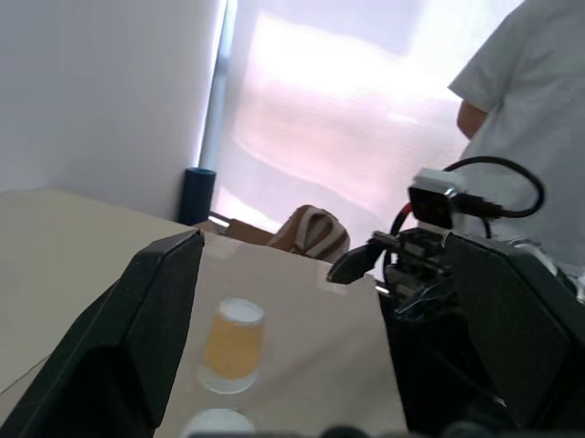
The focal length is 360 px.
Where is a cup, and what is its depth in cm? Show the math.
Pixel: (232, 345)
Edges: (227, 393), (239, 297)
Size in the image = sqrt((239 - 227)^2 + (393 - 297)^2) = 97 px
Actual size ≈ 10.0 cm
Depth = focal length * actual size / size in the image = 360 * 10.0 / 97 = 37.1 cm
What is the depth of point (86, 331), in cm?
6.1
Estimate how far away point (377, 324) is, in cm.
57.1
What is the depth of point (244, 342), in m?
0.38
